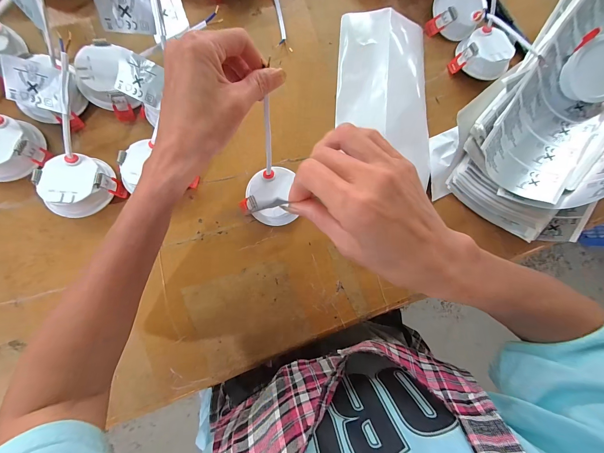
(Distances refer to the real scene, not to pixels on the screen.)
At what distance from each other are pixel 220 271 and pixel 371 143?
237 millimetres

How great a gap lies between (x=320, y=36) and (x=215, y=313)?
382mm

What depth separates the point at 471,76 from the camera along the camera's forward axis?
0.362 metres

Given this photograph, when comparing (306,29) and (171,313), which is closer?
(171,313)

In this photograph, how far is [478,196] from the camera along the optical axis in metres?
0.359

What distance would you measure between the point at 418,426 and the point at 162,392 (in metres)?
0.278

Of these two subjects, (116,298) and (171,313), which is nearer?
(116,298)

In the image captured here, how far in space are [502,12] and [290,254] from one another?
0.445 m

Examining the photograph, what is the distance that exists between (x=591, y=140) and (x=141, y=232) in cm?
50.7

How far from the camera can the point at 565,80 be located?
0.334 m

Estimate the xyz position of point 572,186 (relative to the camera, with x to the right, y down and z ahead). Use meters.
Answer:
(0.319, -0.047, 0.311)

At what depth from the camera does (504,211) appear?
0.353 metres

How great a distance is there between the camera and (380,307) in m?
0.346

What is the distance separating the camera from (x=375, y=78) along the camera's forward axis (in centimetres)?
33.7

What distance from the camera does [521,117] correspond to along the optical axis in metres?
0.328

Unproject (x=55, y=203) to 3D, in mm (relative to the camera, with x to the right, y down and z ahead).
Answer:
(-256, -24, 274)

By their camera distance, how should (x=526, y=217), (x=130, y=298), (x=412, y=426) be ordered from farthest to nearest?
(x=526, y=217) > (x=130, y=298) > (x=412, y=426)

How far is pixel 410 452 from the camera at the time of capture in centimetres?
18.5

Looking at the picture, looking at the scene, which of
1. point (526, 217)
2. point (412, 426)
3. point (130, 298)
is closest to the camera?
point (412, 426)

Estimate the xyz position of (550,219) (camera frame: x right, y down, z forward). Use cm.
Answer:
(33.2, -0.9, 35.2)

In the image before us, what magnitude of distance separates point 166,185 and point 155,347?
224 mm

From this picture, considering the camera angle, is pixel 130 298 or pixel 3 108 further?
pixel 3 108

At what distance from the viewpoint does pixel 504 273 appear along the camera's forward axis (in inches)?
7.87
